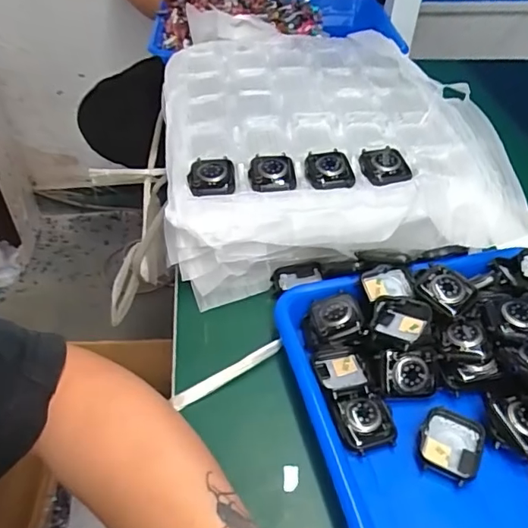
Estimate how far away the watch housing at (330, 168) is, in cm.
44.4
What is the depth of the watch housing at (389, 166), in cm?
44.5
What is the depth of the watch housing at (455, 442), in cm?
33.4
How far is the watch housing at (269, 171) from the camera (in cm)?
43.9
